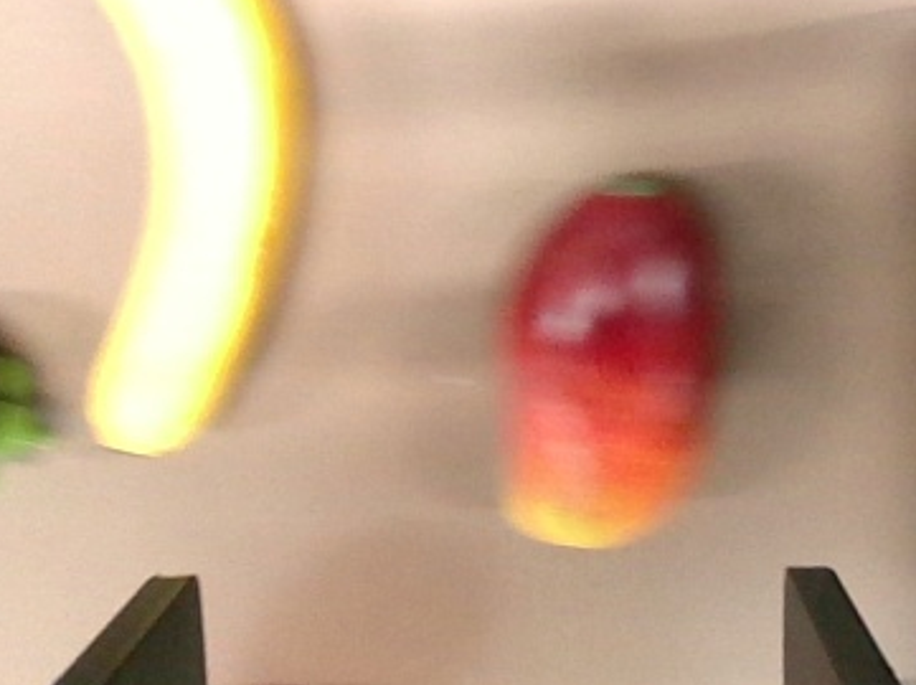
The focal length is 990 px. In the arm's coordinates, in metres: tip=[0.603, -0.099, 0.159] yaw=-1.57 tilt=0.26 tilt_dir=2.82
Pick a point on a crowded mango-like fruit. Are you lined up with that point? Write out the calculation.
Crowded mango-like fruit: at (610, 358)
Where the gripper would land: (557, 315)
Offset right in the picture: about 0.015 m
Offset up in the picture: about -0.012 m
Picture right, in the arm's axes = (cos(yaw), sin(yaw)) = (cos(-1.57), sin(-1.57)) = (0.001, -1.000)
Picture up, in the arm's axes = (-sin(yaw), cos(yaw)) = (1.000, 0.001)
Move = offset right * picture right + offset up * picture up = 0.015 * (0.001, -1.000) + (-0.012) * (1.000, 0.001) = (-0.012, -0.015) m
Target = tip + move = (0.603, -0.099) + (-0.012, -0.015) = (0.591, -0.114) m
Length of the move = sqrt((-0.012)^2 + (-0.015)^2) = 0.019 m
Lined up (within 0.02 m)? 0.019 < 0.02, so yes
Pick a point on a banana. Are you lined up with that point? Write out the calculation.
Banana: at (201, 145)
Where the gripper would land: (557, 315)
Offset right in the picture: about -0.105 m
Offset up in the picture: about 0.042 m
Picture right, in the arm's axes = (cos(yaw), sin(yaw)) = (cos(-1.57), sin(-1.57)) = (0.001, -1.000)
Picture up, in the arm's axes = (-sin(yaw), cos(yaw)) = (1.000, 0.001)
Move = offset right * picture right + offset up * picture up = -0.105 * (0.001, -1.000) + 0.042 * (1.000, 0.001) = (0.042, 0.105) m
Target = tip + move = (0.603, -0.099) + (0.042, 0.105) = (0.645, 0.006) m
Length of the move = sqrt(0.042^2 + 0.105^2) = 0.113 m
Lined up (within 0.02 m)? 0.113 >= 0.02, so no
